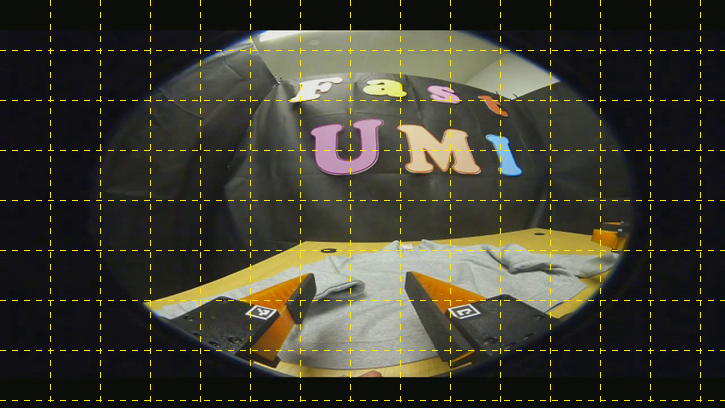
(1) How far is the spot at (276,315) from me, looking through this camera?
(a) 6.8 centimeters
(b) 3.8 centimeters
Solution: a
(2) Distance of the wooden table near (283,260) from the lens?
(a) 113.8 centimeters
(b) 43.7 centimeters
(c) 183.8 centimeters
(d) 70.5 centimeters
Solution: b
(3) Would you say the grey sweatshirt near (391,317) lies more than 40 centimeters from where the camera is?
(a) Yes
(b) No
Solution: b
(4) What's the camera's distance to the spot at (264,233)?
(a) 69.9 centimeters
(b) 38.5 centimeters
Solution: a
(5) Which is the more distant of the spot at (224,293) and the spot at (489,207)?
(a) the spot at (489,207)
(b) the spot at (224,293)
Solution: a
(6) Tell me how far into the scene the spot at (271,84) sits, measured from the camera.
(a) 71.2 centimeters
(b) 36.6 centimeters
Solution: a
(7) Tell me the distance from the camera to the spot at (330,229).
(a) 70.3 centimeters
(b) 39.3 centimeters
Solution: a
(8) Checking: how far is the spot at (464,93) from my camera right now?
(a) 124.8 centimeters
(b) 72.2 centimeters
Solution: b
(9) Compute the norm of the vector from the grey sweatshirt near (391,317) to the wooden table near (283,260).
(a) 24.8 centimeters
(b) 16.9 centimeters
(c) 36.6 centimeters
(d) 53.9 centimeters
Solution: c
